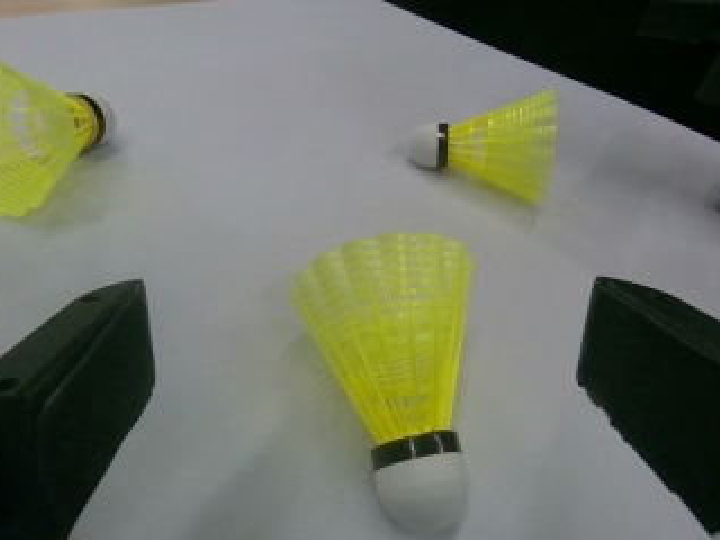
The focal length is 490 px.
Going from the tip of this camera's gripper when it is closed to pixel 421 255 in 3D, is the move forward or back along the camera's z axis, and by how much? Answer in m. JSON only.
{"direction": "forward", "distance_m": 0.038}

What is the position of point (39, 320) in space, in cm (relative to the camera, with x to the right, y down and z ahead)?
(-11.2, 1.8, 16.0)

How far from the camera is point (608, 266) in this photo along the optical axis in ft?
0.92

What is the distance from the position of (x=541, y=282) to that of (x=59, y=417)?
23.3 centimetres

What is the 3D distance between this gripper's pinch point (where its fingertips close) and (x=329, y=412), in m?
0.07

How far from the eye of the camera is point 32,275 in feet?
0.57

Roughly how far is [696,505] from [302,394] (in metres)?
0.12

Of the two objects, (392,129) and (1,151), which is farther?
(392,129)

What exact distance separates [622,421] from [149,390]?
0.09 metres

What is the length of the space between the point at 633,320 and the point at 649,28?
1.081 ft

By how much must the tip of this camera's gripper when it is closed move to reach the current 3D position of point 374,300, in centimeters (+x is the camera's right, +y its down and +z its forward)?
(0.4, 0.3, 3.4)

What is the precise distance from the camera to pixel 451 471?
13.6 cm

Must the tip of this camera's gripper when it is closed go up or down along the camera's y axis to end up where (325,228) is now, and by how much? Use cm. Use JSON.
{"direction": "up", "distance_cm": 2.7}

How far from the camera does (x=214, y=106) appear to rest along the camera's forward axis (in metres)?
0.30

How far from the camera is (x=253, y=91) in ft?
1.09

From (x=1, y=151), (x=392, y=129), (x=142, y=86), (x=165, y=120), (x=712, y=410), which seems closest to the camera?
(x=712, y=410)

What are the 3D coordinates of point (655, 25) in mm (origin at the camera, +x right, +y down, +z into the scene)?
(190, -158, 330)

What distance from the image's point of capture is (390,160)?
30.7 centimetres

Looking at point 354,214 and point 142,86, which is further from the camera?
point 142,86

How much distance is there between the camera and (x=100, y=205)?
211mm

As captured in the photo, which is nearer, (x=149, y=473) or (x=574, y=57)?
(x=149, y=473)

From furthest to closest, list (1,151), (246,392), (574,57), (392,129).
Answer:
1. (574,57)
2. (392,129)
3. (1,151)
4. (246,392)

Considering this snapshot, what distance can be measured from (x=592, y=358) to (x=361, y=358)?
0.07m

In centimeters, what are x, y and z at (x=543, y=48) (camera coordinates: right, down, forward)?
(26.5, -32.3, 73.1)

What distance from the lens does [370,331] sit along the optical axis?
14.6 cm

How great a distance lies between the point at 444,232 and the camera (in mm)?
264

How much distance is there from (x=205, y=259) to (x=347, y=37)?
34.2 cm
